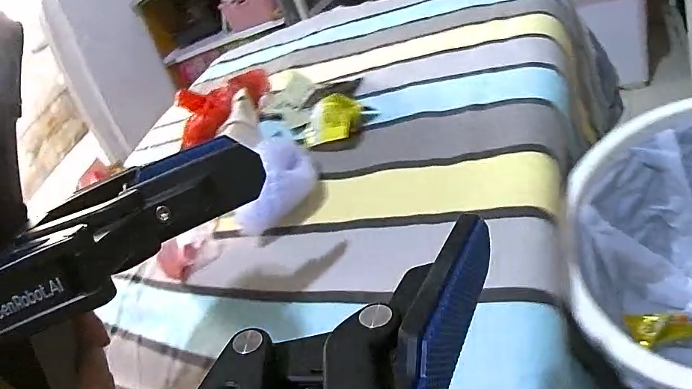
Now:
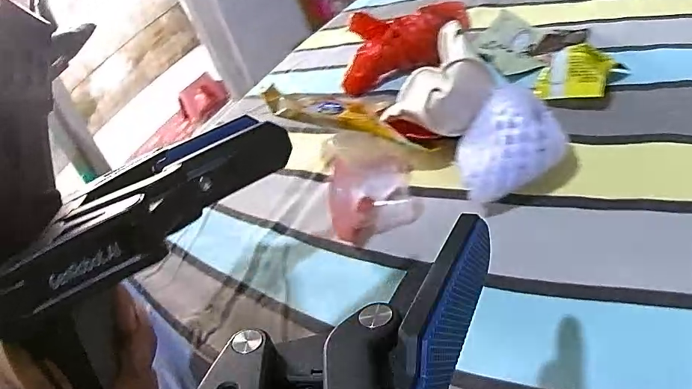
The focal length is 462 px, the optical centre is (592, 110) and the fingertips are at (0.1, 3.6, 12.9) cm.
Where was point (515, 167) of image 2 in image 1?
[266, 205]
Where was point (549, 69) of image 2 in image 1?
[313, 120]
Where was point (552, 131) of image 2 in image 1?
[291, 172]
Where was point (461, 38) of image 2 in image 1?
[239, 104]
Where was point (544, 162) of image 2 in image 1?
[287, 198]
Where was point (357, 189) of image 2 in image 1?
[182, 238]
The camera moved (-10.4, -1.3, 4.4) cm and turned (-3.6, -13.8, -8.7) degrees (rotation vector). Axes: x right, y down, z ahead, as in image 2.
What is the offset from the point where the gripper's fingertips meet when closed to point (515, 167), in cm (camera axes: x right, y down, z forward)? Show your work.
In image 1: (266, 205)
Lens distortion: too large to triangulate
Estimated depth ≈ 21.8 cm
Right of the camera = (x − centre x) × depth / focal length = (515 − 592) × 21.8 / 462 = -3.6 cm
Down from the camera = (y − centre y) × depth / focal length = (167 − 110) × 21.8 / 462 = 2.7 cm
Offset = (right, down, depth) − fingertips = (-3.6, 2.7, 21.8) − (0.1, 3.6, 12.9) = (-3.7, -0.9, 8.9) cm
Is that point where the fingertips would close? no
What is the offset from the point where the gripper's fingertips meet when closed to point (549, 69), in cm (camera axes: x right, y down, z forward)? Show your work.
In image 1: (313, 120)
Lens distortion: too large to triangulate
Estimated depth ≈ 30.2 cm
Right of the camera = (x − centre x) × depth / focal length = (549 − 592) × 30.2 / 462 = -2.8 cm
Down from the camera = (y − centre y) × depth / focal length = (69 − 110) × 30.2 / 462 = -2.7 cm
Offset = (right, down, depth) − fingertips = (-2.8, -2.7, 30.2) − (0.1, 3.6, 12.9) = (-2.9, -6.3, 17.3) cm
Is that point where the fingertips would close? no
